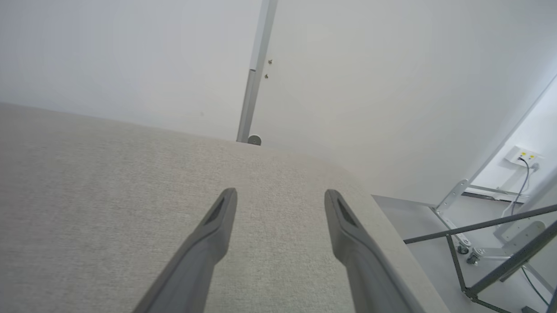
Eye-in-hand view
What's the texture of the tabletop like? It's a pale beige-grey with a fine, even speckle.
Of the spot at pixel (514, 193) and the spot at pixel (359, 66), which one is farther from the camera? spot at pixel (514, 193)
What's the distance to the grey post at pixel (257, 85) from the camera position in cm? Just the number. 59.9
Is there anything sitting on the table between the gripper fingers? No, just bare tabletop
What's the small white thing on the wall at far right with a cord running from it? A power outlet
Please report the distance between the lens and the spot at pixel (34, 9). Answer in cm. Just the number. 41.8
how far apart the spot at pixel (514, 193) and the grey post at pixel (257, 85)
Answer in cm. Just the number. 174.4
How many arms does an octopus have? An octopus has eight arms.
